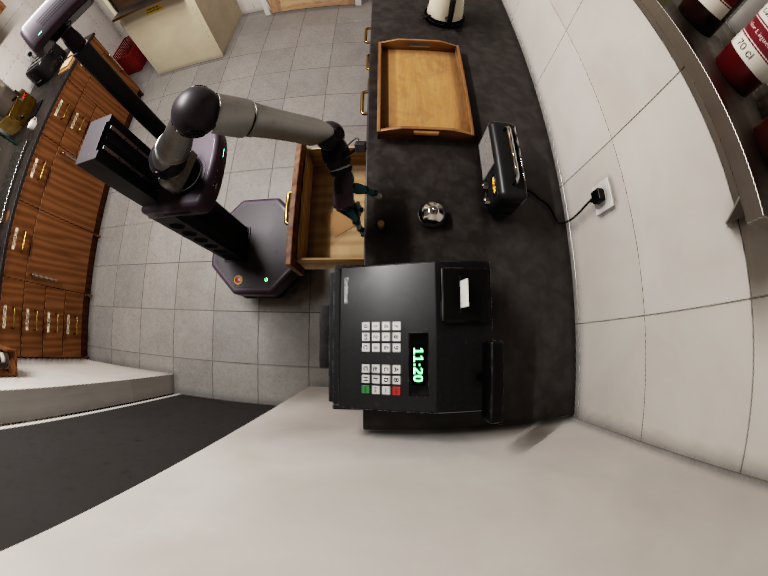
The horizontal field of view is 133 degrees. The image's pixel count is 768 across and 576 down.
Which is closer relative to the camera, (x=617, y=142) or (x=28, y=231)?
(x=617, y=142)

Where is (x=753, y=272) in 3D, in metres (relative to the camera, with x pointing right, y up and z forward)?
(0.591, 0.025, 0.287)

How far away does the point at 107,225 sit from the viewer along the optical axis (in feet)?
6.18

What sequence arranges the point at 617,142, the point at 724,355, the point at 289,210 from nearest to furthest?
1. the point at 724,355
2. the point at 617,142
3. the point at 289,210

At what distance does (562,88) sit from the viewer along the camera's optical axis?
84.7 cm

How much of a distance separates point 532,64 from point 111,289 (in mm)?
2817

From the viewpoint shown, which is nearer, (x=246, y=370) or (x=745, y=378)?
(x=745, y=378)

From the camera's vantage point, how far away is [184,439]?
3.079 feet

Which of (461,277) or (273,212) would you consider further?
(273,212)

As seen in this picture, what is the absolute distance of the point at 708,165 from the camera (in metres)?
0.36

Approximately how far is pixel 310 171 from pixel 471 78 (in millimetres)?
703

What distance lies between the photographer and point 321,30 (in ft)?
7.03

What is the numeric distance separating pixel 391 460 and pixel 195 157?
974 millimetres

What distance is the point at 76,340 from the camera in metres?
1.59

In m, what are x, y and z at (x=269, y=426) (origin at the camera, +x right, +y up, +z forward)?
(-0.334, -0.404, 0.868)

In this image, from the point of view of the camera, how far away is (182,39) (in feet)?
5.91

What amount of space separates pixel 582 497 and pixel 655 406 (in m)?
0.32

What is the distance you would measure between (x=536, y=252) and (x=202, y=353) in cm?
182.1

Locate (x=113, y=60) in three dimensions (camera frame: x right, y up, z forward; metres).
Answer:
(-2.164, 1.820, 1.550)

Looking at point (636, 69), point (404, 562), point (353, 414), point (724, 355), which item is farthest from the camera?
point (353, 414)

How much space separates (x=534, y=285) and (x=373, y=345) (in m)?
0.52

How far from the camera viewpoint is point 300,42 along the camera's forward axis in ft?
6.95

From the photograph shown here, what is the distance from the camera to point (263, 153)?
1944mm
